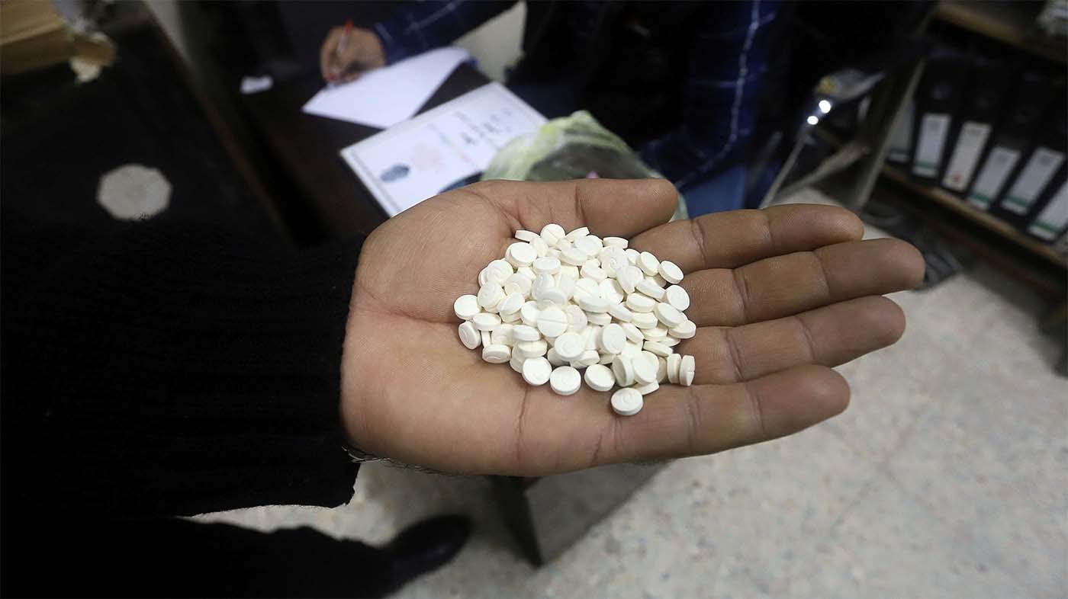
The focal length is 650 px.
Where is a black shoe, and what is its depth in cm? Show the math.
Pixel: (426, 547)
Opposite edges: (393, 567), (470, 519)
Span in the image = √((470 − 393)² + (567 − 519)²) = 91 px
Real span ≈ 15.5 cm
Depth = focal length × real span ÷ span in the image = 650 × 15.5 ÷ 91 = 110.7 cm
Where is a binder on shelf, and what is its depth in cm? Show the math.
Pixel: (1011, 140)
Opposite edges: (976, 207), (1043, 75)
Span in the image = √((1043 − 976)² + (207 − 75)²) = 148 px
Real span ≈ 29.5 cm
Depth = focal length × real span ÷ span in the image = 650 × 29.5 ÷ 148 = 129.6 cm
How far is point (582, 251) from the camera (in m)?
0.779
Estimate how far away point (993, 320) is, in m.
1.394
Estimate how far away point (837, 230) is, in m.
0.724
